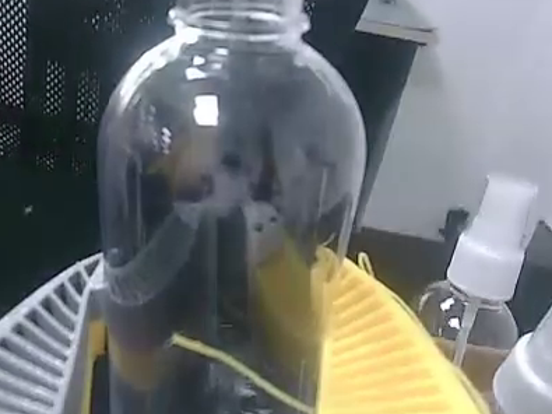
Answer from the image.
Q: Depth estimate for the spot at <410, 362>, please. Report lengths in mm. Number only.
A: 96
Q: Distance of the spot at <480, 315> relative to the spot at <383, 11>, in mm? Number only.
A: 1463
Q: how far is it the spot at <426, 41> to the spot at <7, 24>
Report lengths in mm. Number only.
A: 1276
